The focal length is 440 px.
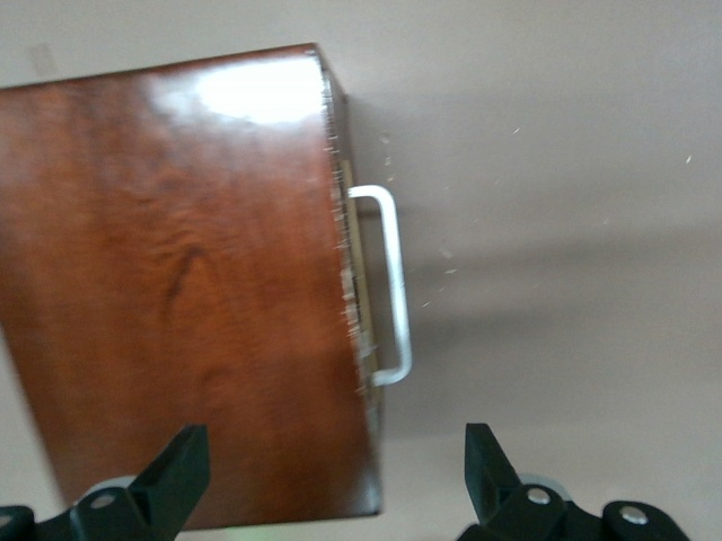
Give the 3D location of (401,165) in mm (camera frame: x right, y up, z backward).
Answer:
(40, 120, -474)

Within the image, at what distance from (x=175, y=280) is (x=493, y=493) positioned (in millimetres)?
250

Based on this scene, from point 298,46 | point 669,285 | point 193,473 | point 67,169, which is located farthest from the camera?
point 669,285

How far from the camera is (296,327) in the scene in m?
0.303

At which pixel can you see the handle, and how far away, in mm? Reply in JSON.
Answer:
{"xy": [398, 290], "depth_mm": 367}

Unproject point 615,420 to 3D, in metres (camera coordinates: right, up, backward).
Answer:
(0.314, -0.182, -0.543)

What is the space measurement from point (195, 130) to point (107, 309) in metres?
0.141

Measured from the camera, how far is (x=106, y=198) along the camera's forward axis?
11.21 inches

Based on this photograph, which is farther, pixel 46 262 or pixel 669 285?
pixel 669 285

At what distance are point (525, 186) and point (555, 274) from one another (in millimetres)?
108

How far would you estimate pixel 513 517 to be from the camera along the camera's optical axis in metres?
0.100

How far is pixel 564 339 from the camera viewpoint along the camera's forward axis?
0.518 m

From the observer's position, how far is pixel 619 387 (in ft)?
1.740

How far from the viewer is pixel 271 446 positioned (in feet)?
1.078

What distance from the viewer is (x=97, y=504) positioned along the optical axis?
4.07 inches

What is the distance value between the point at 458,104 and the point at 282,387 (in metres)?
0.335

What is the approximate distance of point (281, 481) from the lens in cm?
33.6
